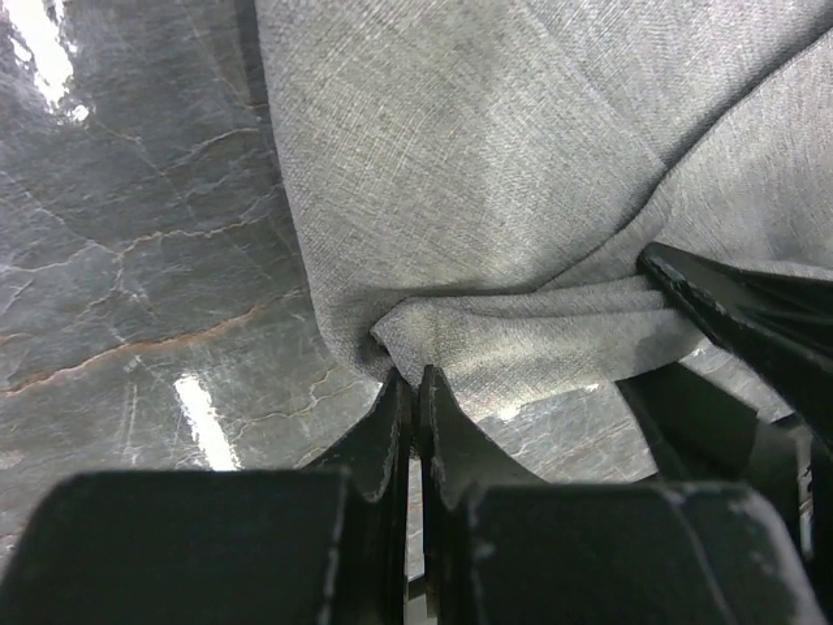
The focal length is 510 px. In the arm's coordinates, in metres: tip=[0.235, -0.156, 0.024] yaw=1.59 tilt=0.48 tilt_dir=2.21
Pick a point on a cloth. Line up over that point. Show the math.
Cloth: pixel (484, 156)
Spot straight below the gripper: (398, 346)
Gap right in the picture ≈ 0.025 m
Gap up in the picture ≈ 0.058 m
Picture right, in the arm's axes = (cos(yaw), sin(yaw)) = (cos(1.59), sin(1.59)) = (-0.019, 1.000)
Picture up, in the arm's axes = (-sin(yaw), cos(yaw)) = (-1.000, -0.019)
Move = gap right × picture right + gap up × picture up = 0.025 × (-0.019, 1.000) + 0.058 × (-1.000, -0.019) = (-0.058, 0.024) m
Goal = tip + move = (0.235, -0.156) + (-0.058, 0.024) = (0.177, -0.132) m
Length of the move = √((-0.058)² + 0.024²) = 0.063 m
Lined up before the move (within 0.02 m)? 0.063 ≥ 0.02, so no
